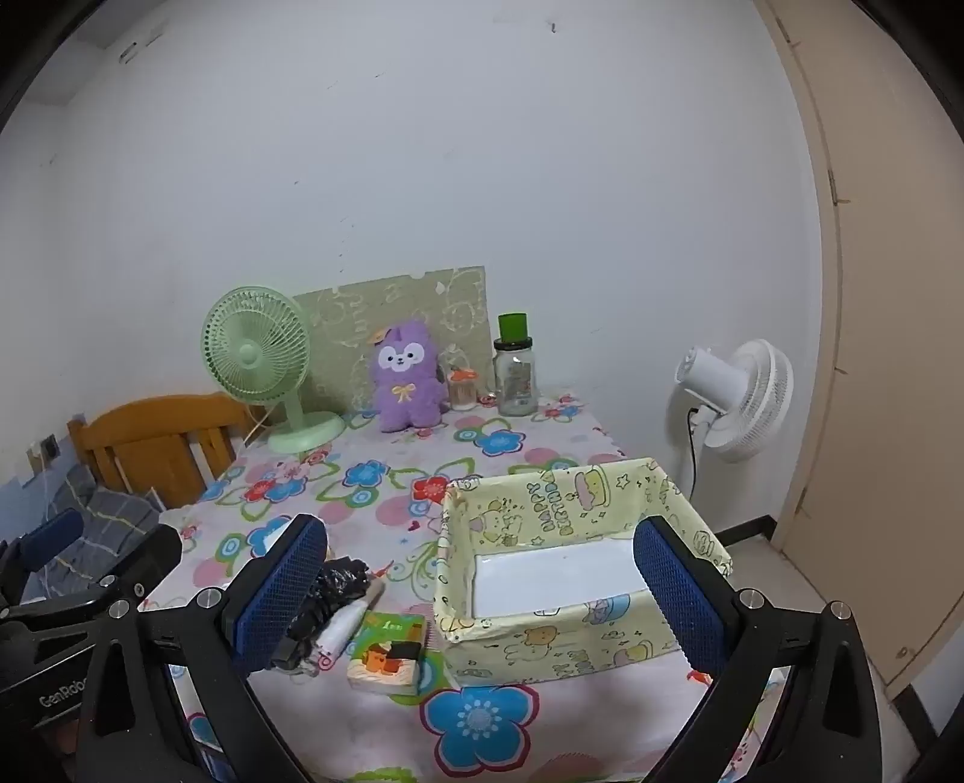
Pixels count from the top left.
**Question:** Which one's nearer, the green cap seen at (513, 327) or the wooden bed headboard seen at (162, 447)?
**Answer:** Going with the green cap.

**Question:** Tell me the distance from the viewpoint to the purple plush toy seen at (410, 393). Answer in inches.
**Answer:** It's 27 inches away.

**Question:** Could you tell me the width of the purple plush toy seen at (410, 393) in inches?
**Answer:** Close to 5 inches.

**Question:** Estimate the camera's range to the green desk fan seen at (256, 332). Answer in inches.
**Answer:** Depth: 21 inches.

**Question:** The green desk fan seen at (256, 332) and the purple plush toy seen at (410, 393): distance in inches?
**Answer:** approx 12 inches

